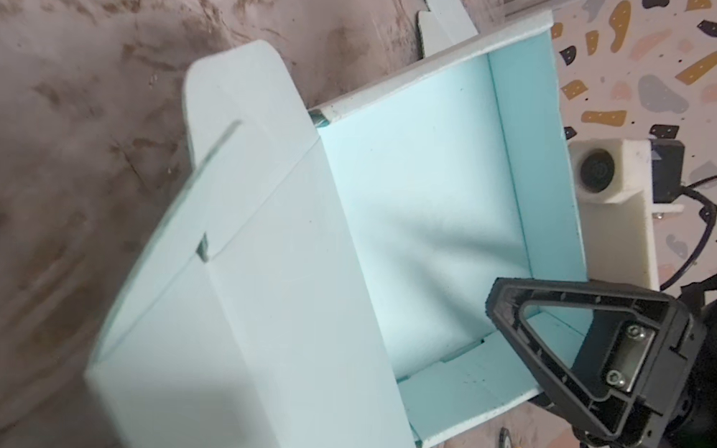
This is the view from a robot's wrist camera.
Q1. What's the distance from my viewpoint to the surface at (75,260)? Use a full sentence.
A1. The surface at (75,260) sits 11.5 centimeters from the camera.

Q2. Depth of the surface at (698,118) from the viewer? Use a full sentence.
A2. The surface at (698,118) lies at roughly 74.4 centimeters from the camera.

Q3. Say the depth of the surface at (642,299). Use a full sentence.
A3. The range from the camera to the surface at (642,299) is 25.0 centimeters.

Q4. If you stretched a string from the surface at (75,260) straight to the surface at (613,434), how long would it be? Use a full sentence.
A4. A straight line from the surface at (75,260) to the surface at (613,434) would be 23.3 centimeters long.

Q5. What's the range from the camera to the surface at (459,132)? Use a full sentence.
A5. The camera is separated from the surface at (459,132) by 26.7 centimeters.

